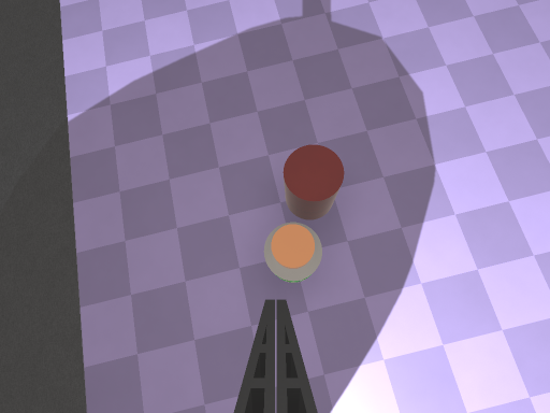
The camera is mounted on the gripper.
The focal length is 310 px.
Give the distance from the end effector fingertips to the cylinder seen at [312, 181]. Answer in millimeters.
141 mm

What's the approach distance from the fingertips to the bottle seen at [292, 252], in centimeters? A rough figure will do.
8 cm

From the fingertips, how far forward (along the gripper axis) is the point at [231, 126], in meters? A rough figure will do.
0.25 m

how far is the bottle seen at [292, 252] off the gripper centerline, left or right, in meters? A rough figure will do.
right: 0.01 m

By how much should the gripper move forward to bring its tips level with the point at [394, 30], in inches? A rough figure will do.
13 in

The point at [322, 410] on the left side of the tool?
no

